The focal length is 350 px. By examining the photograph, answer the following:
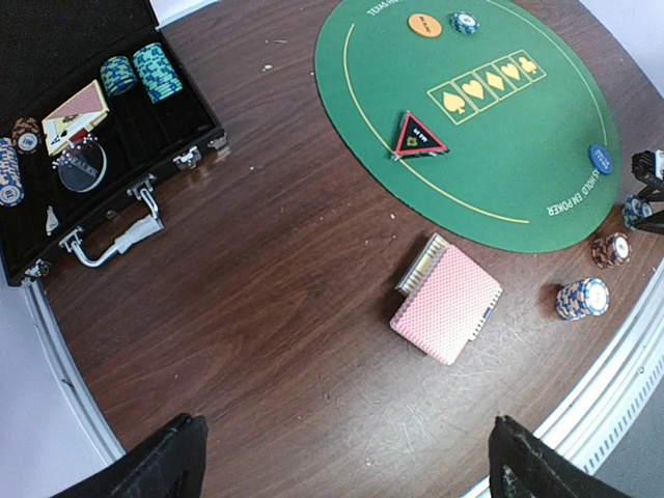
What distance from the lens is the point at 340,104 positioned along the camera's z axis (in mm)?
369

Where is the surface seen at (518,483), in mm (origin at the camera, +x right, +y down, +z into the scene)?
(49, 62, 75)

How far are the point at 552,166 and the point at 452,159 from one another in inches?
5.90

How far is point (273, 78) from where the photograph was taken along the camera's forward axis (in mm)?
371

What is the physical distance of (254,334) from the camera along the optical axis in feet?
1.022

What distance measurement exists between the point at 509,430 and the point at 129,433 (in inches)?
13.67

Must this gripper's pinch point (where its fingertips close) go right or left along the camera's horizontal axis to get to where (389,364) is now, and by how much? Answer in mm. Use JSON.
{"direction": "right", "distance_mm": 45}

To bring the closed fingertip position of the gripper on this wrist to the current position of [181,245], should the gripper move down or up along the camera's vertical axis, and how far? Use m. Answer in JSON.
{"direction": "up", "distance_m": 0.067}

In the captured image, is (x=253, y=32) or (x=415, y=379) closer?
(x=415, y=379)

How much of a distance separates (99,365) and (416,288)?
0.324m

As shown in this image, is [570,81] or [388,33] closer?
[388,33]

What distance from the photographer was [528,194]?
1.219ft

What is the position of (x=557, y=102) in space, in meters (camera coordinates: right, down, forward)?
(0.323, -0.234, 0.415)

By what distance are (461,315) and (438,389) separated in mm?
80

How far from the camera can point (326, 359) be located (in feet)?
1.028

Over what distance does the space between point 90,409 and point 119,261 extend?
0.160m

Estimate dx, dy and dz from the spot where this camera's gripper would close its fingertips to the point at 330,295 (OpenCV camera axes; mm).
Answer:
(-11, -20, 233)

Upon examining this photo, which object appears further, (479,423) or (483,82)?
(483,82)

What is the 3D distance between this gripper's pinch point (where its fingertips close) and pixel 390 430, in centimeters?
24.3

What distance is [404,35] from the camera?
405 mm

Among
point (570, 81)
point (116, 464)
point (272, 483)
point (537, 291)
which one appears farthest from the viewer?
point (570, 81)

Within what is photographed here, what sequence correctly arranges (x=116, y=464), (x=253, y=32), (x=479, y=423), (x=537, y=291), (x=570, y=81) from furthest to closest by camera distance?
(x=570, y=81) → (x=253, y=32) → (x=537, y=291) → (x=479, y=423) → (x=116, y=464)

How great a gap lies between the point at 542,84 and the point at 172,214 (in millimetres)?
528

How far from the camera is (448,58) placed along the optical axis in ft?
1.325

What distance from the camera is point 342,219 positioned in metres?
0.343

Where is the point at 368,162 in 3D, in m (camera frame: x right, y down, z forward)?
(0.029, -0.102, 0.357)

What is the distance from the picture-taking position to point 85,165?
304 mm
